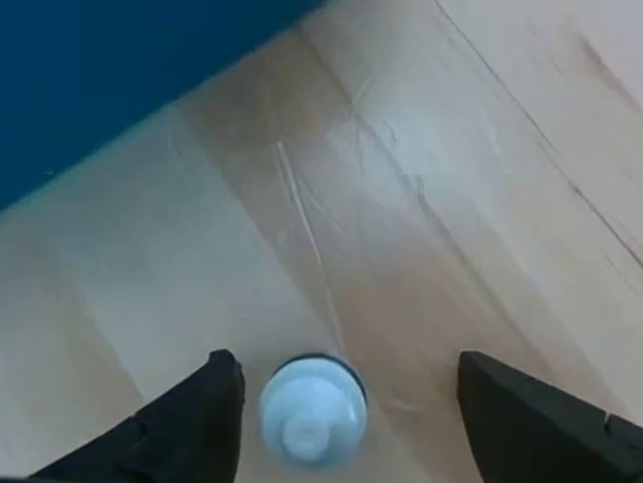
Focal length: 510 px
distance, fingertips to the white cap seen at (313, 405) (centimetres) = 3
